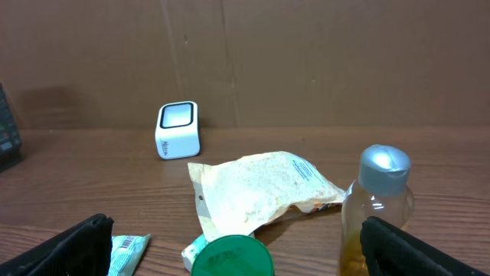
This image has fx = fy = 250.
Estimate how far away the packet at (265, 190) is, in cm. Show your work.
True span ≈ 18.9 cm
Edge pixels: (196, 203), (325, 179)
Span in the image = √((325 − 196)² + (203 − 179)²) = 131 px
Distance from the camera = focal length × true span ÷ span in the image = 250 × 18.9 ÷ 131 = 36.1 cm
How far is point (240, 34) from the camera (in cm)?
55.3
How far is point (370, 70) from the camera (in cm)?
52.7
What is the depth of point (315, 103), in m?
0.58
